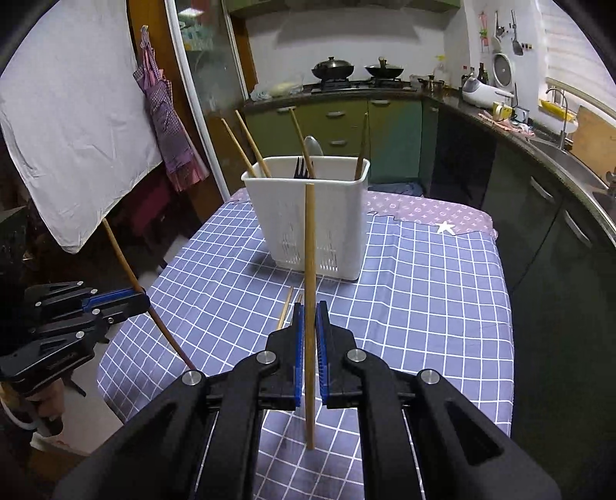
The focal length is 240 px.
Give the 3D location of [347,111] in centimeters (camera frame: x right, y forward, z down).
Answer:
(28.7, 139.5, -97.5)

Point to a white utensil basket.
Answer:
[320, 215]

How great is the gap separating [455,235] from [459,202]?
37.15 inches

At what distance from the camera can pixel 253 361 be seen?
7.9cm

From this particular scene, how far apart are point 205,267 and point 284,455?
0.329 m

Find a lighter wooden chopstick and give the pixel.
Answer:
(309, 269)

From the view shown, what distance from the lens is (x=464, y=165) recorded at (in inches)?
36.60

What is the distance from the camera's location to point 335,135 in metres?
1.539

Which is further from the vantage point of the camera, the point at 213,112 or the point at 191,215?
the point at 191,215

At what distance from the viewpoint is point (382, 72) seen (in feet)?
4.154

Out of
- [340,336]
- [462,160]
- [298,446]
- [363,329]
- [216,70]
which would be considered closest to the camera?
[340,336]

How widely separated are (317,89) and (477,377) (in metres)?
1.885

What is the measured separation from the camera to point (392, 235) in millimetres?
379

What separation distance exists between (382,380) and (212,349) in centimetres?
27.7

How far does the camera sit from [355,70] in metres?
1.546

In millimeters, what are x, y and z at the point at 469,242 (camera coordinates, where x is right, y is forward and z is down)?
(282, 340, -20)

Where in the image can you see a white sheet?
(66, 127)

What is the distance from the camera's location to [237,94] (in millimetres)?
1391

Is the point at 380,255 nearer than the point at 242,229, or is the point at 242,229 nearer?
the point at 380,255

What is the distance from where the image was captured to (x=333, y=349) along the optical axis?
87 mm
